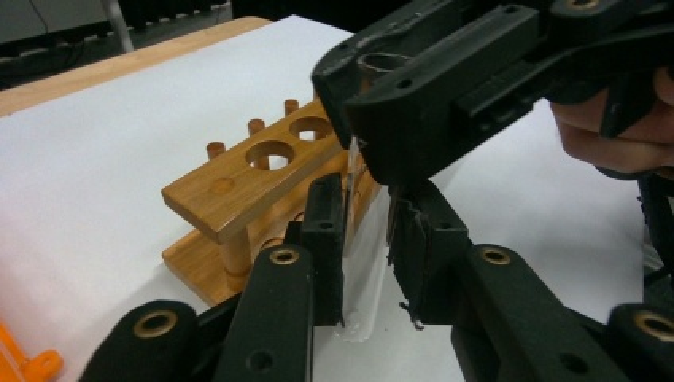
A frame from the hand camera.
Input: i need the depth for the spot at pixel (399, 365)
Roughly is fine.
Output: about 18 centimetres
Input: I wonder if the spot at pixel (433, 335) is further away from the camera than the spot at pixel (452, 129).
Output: yes
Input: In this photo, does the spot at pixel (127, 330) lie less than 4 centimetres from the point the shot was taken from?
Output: no
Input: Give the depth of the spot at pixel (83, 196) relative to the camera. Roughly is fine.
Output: about 25 centimetres
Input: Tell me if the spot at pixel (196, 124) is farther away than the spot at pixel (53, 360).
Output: yes
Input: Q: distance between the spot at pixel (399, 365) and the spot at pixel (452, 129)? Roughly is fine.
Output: about 15 centimetres
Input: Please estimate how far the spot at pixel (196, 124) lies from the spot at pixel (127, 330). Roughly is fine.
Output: about 29 centimetres
